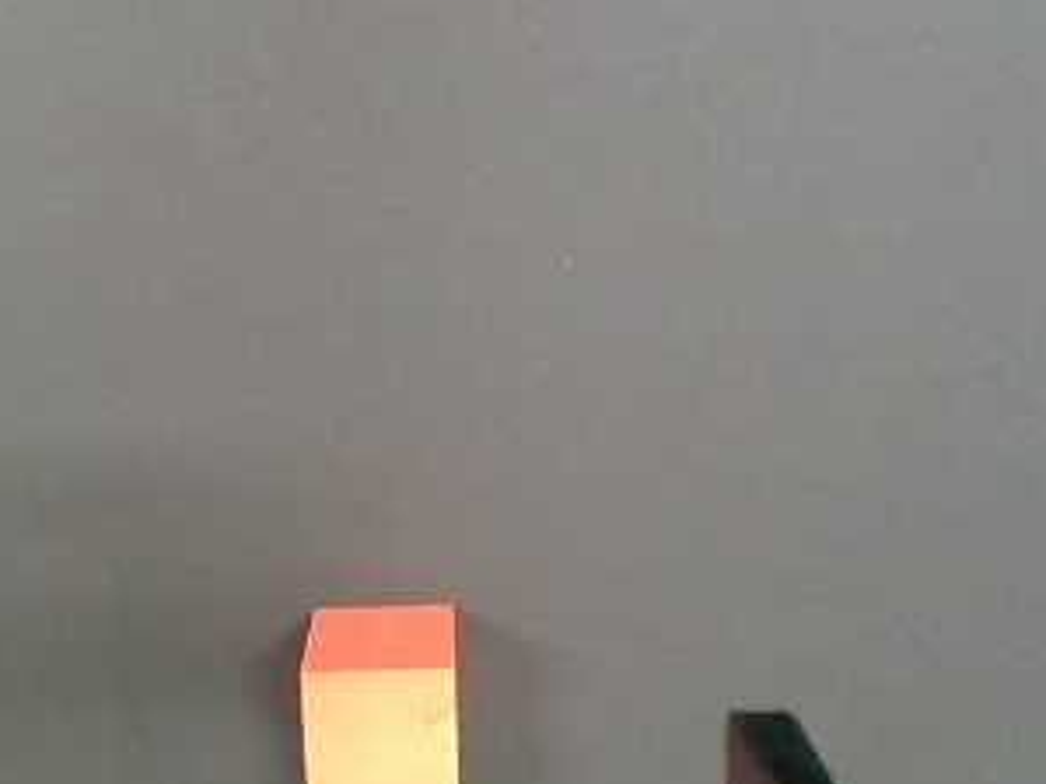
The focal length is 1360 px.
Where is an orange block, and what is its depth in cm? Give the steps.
Position in the image: (376, 663)
Opposite edges: (302, 713), (456, 710)
Size in pixels = √((456 − 302)² + (713 − 710)²) = 154 px
Actual size ≈ 6.1 cm
Depth = focal length × actual size / size in pixels = 1360 × 6.1 / 154 = 53.9 cm
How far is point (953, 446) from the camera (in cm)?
56.3
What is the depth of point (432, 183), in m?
0.552
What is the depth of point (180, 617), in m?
0.587
